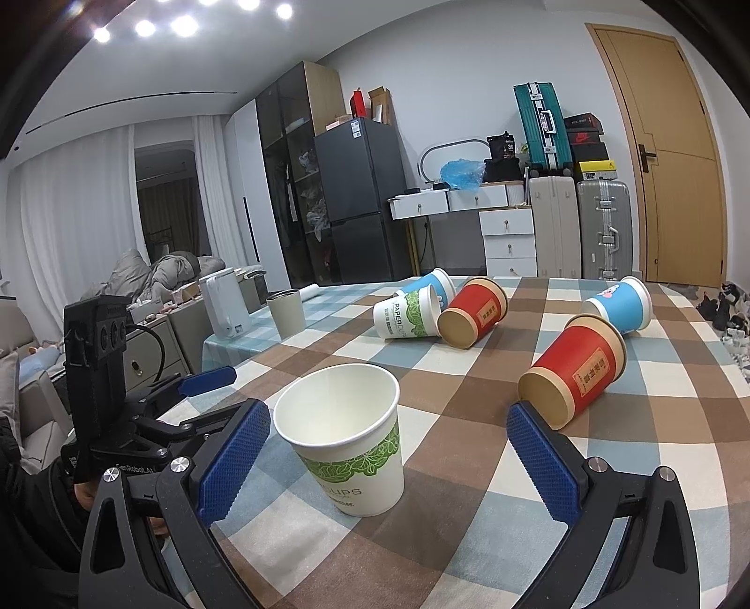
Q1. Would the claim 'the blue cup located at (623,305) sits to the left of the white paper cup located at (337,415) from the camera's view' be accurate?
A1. no

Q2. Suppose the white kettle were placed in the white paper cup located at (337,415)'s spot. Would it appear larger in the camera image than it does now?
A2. yes

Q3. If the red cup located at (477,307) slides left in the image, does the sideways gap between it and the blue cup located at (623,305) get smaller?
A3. no

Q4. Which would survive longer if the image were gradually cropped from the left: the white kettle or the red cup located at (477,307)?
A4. the red cup

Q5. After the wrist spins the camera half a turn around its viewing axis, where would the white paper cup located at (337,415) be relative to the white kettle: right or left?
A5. left

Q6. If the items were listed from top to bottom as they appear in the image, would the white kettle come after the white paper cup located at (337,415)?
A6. no

